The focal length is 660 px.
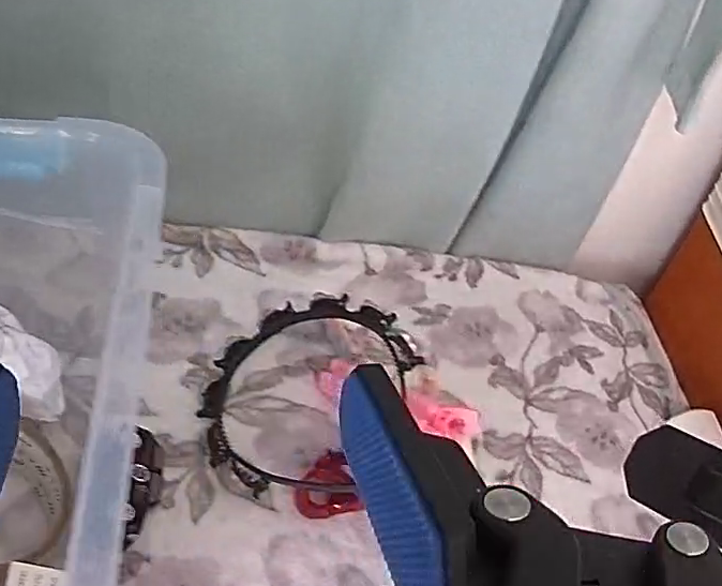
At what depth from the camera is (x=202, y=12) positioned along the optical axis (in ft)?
0.922

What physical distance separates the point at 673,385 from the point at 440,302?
0.738 feet

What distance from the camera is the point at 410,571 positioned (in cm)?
8.6

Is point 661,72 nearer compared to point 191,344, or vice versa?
point 661,72

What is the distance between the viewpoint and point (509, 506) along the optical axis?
0.281 ft

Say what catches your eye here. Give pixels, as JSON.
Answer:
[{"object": "tape roll", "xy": [45, 490]}]

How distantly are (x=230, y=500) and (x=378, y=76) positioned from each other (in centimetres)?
24.9

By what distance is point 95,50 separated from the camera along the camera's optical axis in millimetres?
285

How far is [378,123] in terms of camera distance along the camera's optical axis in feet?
1.231

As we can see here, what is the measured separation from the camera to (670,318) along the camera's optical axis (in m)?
0.570

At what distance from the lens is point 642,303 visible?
23.48 inches

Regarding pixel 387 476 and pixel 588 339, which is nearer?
pixel 387 476

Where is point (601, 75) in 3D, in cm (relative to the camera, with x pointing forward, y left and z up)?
(34.8, -14.4, 11.6)

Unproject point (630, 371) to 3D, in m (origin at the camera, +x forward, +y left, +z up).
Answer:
(0.519, -0.229, -0.069)

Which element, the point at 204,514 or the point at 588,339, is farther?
the point at 588,339

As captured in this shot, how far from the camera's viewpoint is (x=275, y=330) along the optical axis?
1.450 feet

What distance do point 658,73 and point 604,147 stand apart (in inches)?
2.38

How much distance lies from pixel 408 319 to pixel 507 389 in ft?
0.299
